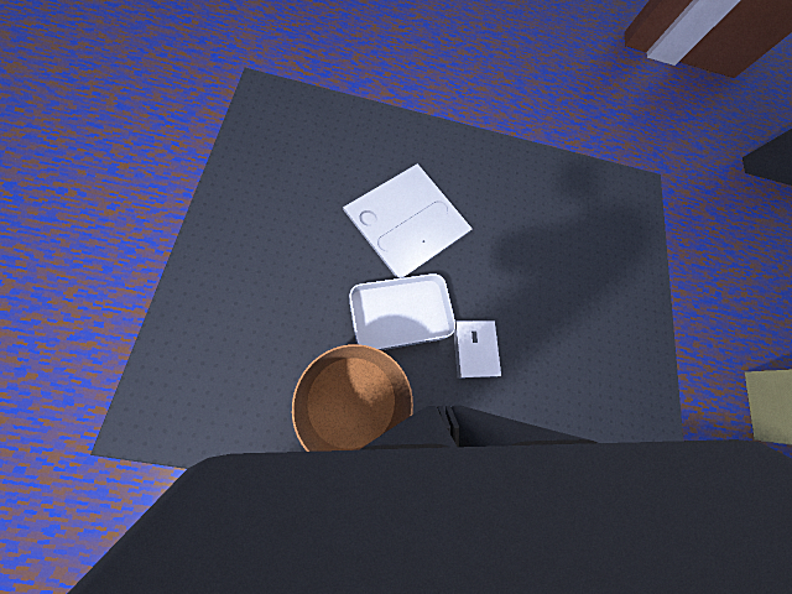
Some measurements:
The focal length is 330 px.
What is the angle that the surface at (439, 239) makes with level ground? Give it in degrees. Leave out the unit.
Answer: 0
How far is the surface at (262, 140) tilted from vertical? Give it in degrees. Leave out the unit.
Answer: 90
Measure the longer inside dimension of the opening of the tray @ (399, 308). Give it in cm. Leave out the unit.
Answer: 14.1
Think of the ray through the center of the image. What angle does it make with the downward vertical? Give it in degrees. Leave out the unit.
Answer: 18
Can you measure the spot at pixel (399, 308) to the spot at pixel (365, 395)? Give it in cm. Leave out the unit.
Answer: 13.5
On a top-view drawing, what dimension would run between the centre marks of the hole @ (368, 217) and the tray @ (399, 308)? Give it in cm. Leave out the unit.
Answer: 16.3
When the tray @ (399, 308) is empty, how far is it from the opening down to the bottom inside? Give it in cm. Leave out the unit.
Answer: 2.6
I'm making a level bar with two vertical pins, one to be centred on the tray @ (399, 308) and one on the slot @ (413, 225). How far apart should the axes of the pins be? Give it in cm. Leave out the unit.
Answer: 14.8
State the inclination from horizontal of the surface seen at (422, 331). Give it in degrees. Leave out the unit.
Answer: 0
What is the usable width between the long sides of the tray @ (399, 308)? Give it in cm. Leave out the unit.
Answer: 9.3
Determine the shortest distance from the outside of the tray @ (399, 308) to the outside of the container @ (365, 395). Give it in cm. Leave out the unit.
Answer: 0.7
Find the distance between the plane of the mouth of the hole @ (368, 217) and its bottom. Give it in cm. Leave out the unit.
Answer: 0.8
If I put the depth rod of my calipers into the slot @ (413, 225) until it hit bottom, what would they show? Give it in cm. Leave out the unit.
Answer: 0.4
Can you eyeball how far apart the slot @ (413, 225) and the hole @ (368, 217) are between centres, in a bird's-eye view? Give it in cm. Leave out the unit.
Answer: 7.5
